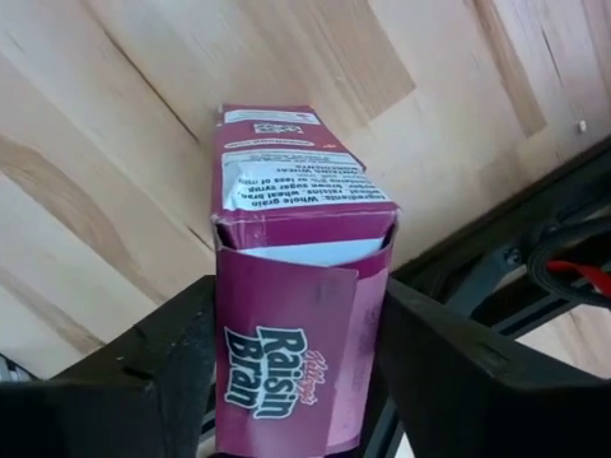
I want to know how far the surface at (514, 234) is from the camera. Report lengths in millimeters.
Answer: ~210 mm
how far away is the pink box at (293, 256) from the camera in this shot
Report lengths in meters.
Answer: ~0.084 m
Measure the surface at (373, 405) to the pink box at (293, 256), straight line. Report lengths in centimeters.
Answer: ~13.2 cm
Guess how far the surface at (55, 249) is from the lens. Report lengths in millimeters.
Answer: ~208 mm
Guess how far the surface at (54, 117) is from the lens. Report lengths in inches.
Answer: ~6.9 in
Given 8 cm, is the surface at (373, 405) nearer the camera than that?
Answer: no
